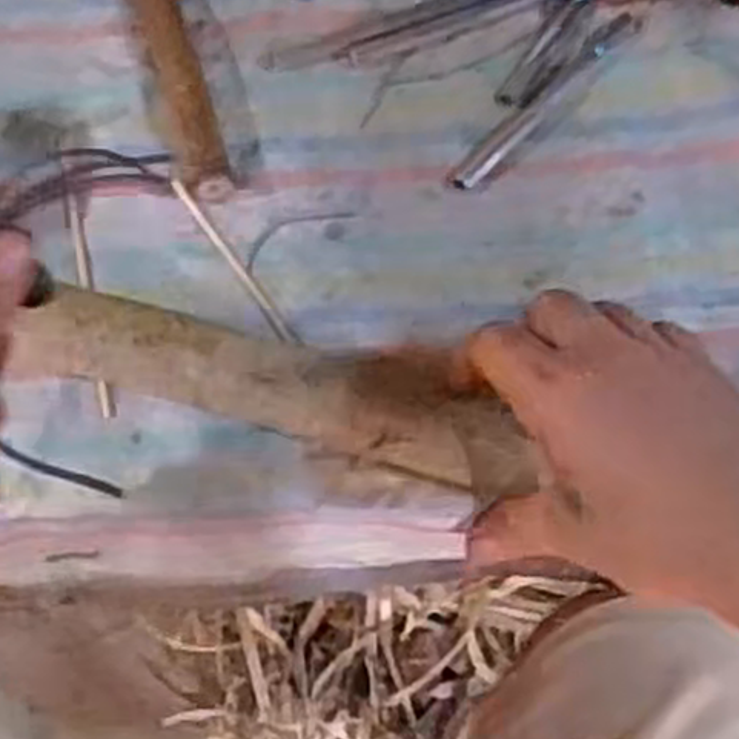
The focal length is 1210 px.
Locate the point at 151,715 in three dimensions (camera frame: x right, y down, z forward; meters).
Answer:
(-0.175, 0.275, 0.962)

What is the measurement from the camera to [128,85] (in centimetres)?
53.6

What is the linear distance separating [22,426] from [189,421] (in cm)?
6.8

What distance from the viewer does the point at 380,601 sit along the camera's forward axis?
97.5 cm

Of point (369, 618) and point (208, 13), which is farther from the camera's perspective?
point (369, 618)

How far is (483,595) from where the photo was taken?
3.181 ft

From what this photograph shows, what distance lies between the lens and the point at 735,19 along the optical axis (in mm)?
569

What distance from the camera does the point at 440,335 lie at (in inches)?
20.07

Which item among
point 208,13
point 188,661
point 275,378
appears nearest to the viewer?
point 275,378

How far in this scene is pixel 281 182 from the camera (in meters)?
0.528

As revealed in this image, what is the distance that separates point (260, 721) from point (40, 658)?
0.190 metres

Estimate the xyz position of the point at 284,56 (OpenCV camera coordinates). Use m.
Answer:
(-0.039, -0.145, 0.554)

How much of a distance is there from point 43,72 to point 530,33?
0.738 feet

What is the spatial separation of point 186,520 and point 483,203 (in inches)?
7.40

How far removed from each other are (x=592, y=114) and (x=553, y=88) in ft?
0.067

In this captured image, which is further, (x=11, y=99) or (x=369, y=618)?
(x=369, y=618)

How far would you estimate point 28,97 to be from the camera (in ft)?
1.734

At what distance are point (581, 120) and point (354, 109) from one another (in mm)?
99

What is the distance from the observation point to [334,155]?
0.538m

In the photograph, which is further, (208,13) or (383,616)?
(383,616)

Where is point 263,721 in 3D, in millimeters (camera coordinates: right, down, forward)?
(-81, 262, 915)

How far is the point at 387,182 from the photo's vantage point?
537 millimetres

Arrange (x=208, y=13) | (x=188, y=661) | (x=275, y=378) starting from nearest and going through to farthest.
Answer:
(x=275, y=378)
(x=208, y=13)
(x=188, y=661)
